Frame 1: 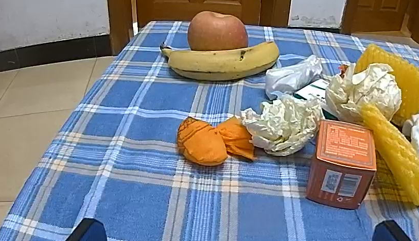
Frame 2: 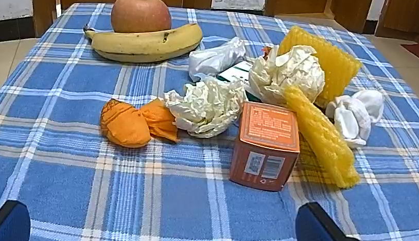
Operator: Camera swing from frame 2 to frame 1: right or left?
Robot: left
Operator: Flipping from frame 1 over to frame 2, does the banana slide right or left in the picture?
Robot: left
